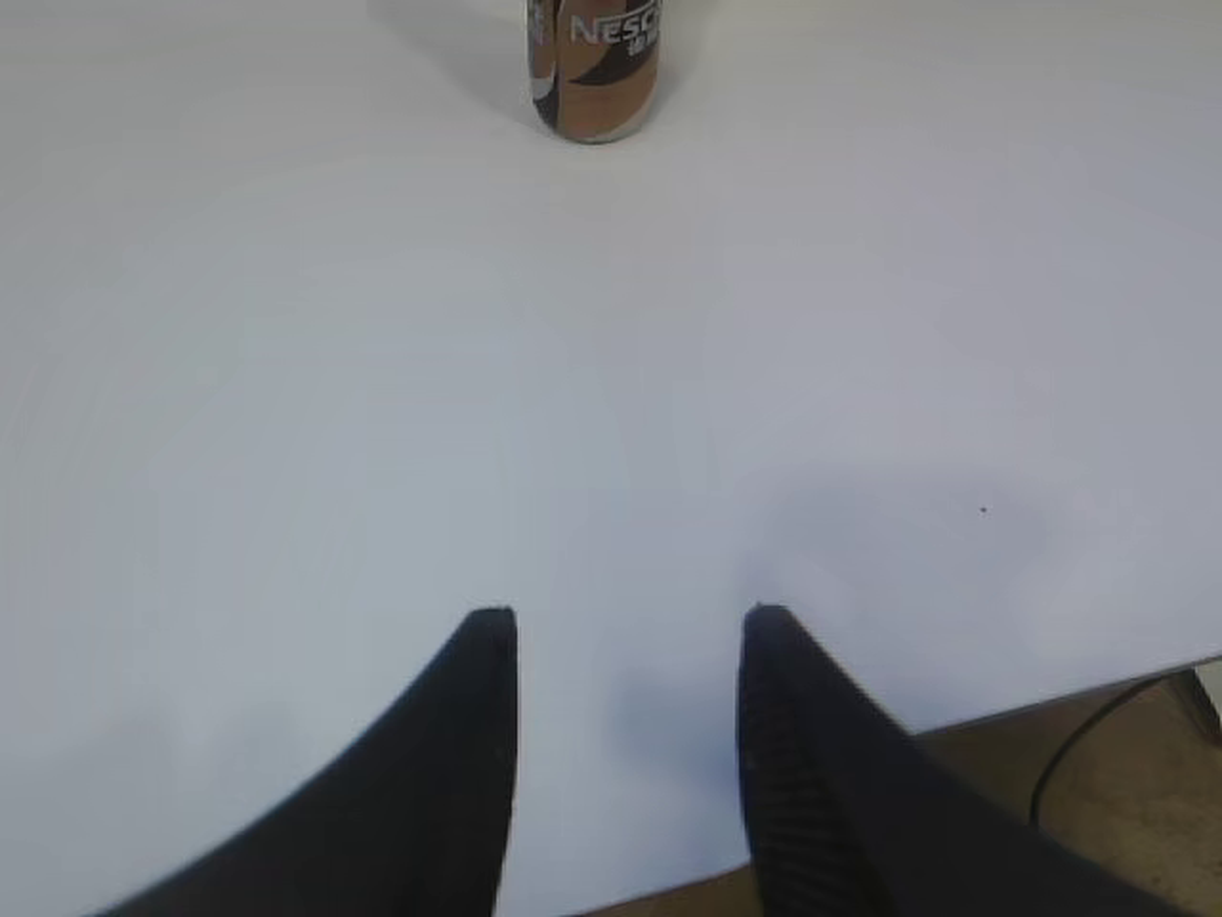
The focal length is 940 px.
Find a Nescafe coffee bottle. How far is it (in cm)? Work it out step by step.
Pixel: (592, 46)
Edges: (531, 71), (655, 71)
Size in the image = 655 − 531 = 124 px
Real size ≈ 5.7 cm
Distance = focal length × real size / size in the image = 940 × 5.7 / 124 = 43.2 cm
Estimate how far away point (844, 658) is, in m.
0.339
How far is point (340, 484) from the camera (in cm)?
35.8
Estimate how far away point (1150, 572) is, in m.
0.362
